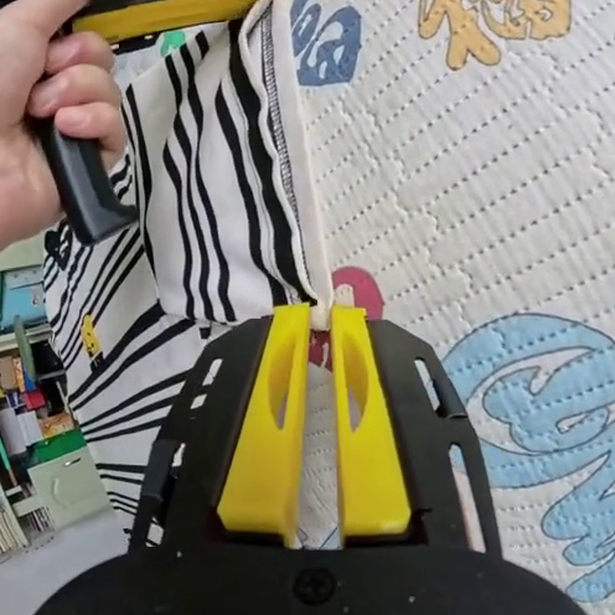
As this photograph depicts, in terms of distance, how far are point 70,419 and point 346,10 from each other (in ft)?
8.389

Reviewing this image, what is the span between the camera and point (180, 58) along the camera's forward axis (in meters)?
0.208

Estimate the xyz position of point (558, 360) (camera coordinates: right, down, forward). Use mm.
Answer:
(92, 19, 107)

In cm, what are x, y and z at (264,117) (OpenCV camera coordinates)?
(-2.3, -10.0, 16.9)

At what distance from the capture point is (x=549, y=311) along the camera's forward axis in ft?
0.350

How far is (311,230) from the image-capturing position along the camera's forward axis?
6.47 inches

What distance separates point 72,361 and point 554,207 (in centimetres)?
63.5

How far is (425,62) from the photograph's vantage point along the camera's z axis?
0.373ft

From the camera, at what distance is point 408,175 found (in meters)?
0.130

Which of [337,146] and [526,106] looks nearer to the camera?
[526,106]

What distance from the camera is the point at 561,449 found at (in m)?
0.111

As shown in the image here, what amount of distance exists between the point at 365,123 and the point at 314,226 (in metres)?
0.052

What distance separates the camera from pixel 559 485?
11.3cm

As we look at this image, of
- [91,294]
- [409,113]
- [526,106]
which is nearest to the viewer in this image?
[526,106]

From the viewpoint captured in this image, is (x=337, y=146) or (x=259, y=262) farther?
(x=259, y=262)

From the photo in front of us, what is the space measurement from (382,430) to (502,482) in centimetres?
10.3

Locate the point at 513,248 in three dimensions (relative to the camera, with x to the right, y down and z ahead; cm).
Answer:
(7.3, -2.1, 11.1)

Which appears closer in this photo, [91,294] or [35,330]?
[91,294]

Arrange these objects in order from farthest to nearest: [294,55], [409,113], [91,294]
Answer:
1. [91,294]
2. [294,55]
3. [409,113]

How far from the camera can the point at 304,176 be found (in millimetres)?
161

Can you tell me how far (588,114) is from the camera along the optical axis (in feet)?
0.272

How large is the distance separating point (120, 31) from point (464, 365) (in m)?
0.227

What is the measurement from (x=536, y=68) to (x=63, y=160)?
20.4 centimetres
